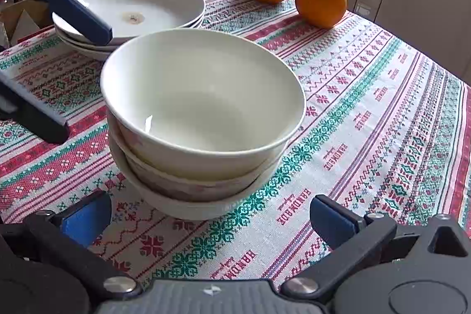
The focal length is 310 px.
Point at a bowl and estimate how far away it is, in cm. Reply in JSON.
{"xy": [202, 104], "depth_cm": 19.7}
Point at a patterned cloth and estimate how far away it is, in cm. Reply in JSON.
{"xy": [393, 136], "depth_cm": 29.0}
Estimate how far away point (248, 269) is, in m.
0.184
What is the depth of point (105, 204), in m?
0.122
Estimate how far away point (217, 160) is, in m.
0.129
